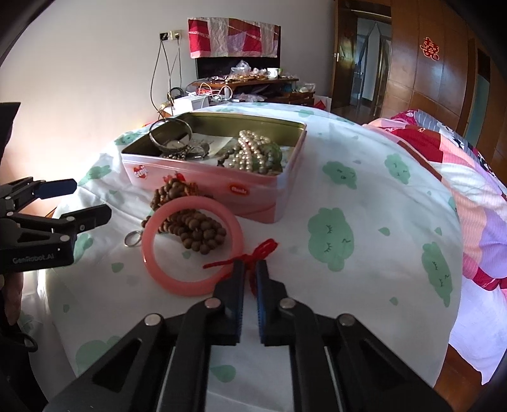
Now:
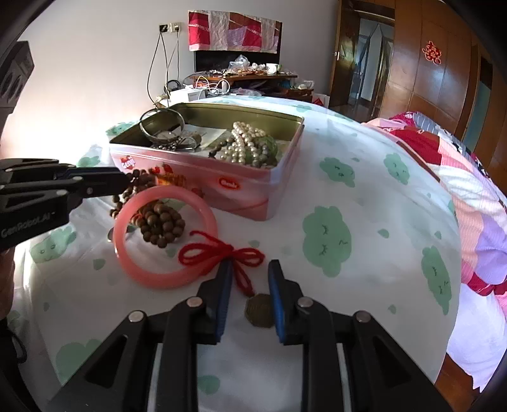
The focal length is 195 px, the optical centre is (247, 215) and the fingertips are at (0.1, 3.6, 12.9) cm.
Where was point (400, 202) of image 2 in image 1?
[400, 201]
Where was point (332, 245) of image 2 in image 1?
[335, 243]
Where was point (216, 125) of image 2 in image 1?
[222, 133]
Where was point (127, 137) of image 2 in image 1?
[137, 147]
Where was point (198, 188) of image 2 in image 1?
[209, 194]
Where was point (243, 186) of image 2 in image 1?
[252, 192]
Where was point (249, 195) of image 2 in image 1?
[258, 200]
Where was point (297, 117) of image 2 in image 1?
[300, 124]
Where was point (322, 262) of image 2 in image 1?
[327, 259]
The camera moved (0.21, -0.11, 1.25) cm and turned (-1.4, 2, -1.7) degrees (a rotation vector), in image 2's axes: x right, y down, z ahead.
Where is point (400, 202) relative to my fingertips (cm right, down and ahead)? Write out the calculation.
Match in image 1: (400, 201)
Lens distortion: too large to triangulate
Depth ≈ 17.5 cm
Right of the camera ≈ 17.8 cm
Down from the camera ≈ -1.6 cm
Offset = (right, down, depth) − fingertips = (17.8, -1.6, 17.5) − (0.1, 3.6, 12.9) = (17.7, -5.2, 4.6) cm
Between the fingers? no
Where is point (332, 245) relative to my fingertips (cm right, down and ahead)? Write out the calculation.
Match in image 1: (335, 243)
Lens distortion: small
Without the rotation = (335, 243) rotated by (1.4, -2, 1.7) degrees = (326, 240)
Disparity in x = 326 − 332 = -6 px, too small to triangulate
Depth ≈ 13.9 cm
Right of the camera ≈ 6.5 cm
Down from the camera ≈ 2.3 cm
Offset = (right, down, depth) − fingertips = (6.5, 2.3, 13.9) − (0.1, 3.6, 12.9) = (6.4, -1.3, 1.0) cm
Between the fingers? no
